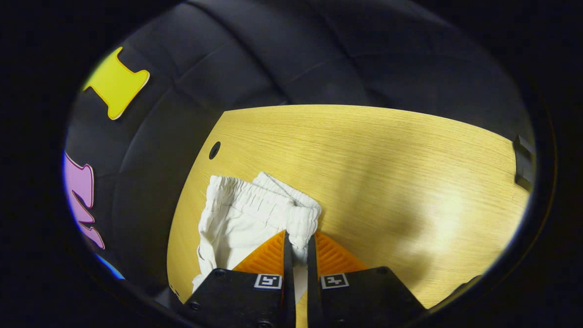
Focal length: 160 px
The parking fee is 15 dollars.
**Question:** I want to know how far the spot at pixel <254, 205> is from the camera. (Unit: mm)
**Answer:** Roughly 175 millimetres.

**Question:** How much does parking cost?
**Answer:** 15 dollars

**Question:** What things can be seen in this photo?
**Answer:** A wooden table, a white garment, a black and orange gripper, a dark curtain-like backdrop, and some colourful cutout shapes are in view.

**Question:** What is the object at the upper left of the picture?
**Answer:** It is a flat yellow cutout that looks like a capital letter I.

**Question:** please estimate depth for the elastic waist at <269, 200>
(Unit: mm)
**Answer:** Close to 172 millimetres.

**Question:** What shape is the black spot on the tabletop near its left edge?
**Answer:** Round or oval

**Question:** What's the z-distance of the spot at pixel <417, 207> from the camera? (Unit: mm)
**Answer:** It's about 100 millimetres away.

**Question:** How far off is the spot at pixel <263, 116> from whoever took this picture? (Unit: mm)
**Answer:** The depth is 314 millimetres.

